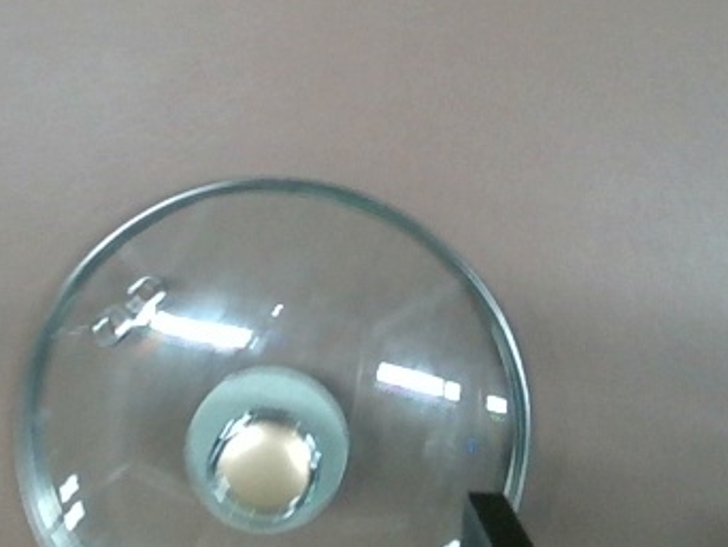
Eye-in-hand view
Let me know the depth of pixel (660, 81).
~40 centimetres

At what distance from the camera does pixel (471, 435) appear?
~41 centimetres

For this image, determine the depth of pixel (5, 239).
~38 centimetres

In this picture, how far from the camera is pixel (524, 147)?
~40 centimetres

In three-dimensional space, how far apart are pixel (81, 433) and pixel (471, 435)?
~19 centimetres

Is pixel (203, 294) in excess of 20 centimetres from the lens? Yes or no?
yes

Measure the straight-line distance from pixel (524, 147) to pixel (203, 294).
~17 centimetres

